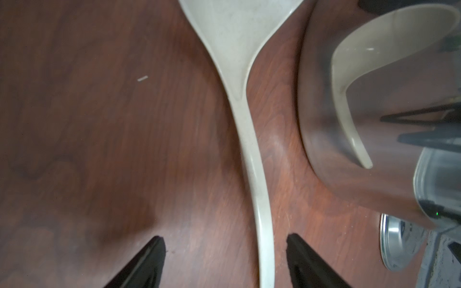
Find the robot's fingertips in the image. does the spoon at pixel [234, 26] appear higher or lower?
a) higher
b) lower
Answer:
a
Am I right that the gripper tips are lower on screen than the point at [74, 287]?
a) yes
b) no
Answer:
b
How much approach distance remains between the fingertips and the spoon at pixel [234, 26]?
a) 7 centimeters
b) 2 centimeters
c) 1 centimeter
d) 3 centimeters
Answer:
a
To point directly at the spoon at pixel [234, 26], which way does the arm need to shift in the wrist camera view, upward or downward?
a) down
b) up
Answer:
b
